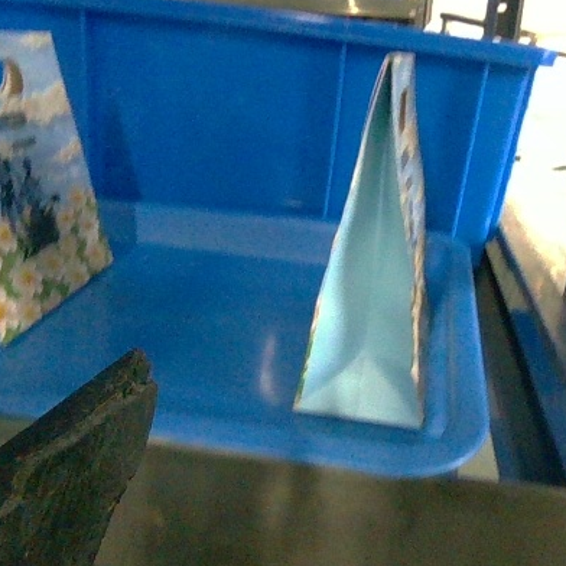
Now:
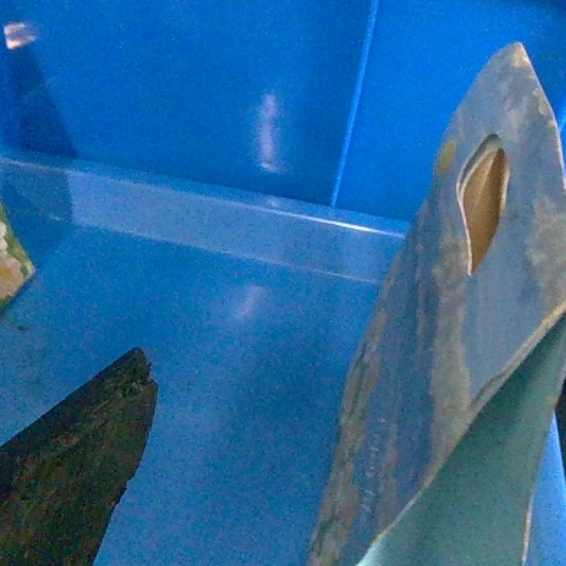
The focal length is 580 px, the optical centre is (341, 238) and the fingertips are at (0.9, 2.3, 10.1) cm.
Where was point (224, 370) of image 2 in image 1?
[247, 308]
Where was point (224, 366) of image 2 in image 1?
[247, 306]
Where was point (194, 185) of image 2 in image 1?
[228, 211]
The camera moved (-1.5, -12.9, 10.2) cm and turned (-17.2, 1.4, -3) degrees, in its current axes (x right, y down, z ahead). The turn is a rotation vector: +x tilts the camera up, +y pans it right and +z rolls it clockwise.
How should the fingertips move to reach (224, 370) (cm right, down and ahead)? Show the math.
Match in image 1: (247, 308)
Lens distortion: small
Without the rotation = (247, 308) rotated by (17.2, -1.4, 3) degrees = (232, 127)
Shift in y = 127 − 370 = -243 px
Pixels from centre = 127 − 238 = -111 px
Depth = (focal length × move down − pixels from centre × move ahead) / shift = (580 × (-12.9) − (-111) × 10.2) / (-243) = (-7482 − (-1132.2)) / (-243) = -6349.8 / (-243) = 26.1 cm
Right of the camera = (x − centre x) × depth / focal length = (224 − 341) × 26.1 / 580 = -5.3 cm
Down from the camera = (y − centre y) × depth / focal length = (370 − 238) × 26.1 / 580 = 5.9 cm
From the fingertips = (right, down, depth) − fingertips = (-5.3, 5.9, 26.1) − (0.9, 2.3, 10.1) = (-6.2, 3.6, 16.0) cm
Between the fingers? no
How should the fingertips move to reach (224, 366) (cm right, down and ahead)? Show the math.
Match in image 1: (247, 306)
Lens distortion: small
Without the rotation = (247, 306) rotated by (17.2, -1.4, 3) degrees = (232, 125)
Shift in y = 125 − 366 = -241 px
Pixels from centre = 125 − 238 = -113 px
Depth = (focal length × move down − pixels from centre × move ahead) / shift = (580 × (-12.9) − (-113) × 10.2) / (-241) = (-7482 − (-1152.6)) / (-241) = -6329.4 / (-241) = 26.3 cm
Right of the camera = (x − centre x) × depth / focal length = (224 − 341) × 26.3 / 580 = -5.3 cm
Down from the camera = (y − centre y) × depth / focal length = (366 − 238) × 26.3 / 580 = 5.8 cm
From the fingertips = (right, down, depth) − fingertips = (-5.3, 5.8, 26.3) − (0.9, 2.3, 10.1) = (-6.2, 3.5, 16.2) cm
Between the fingers? no
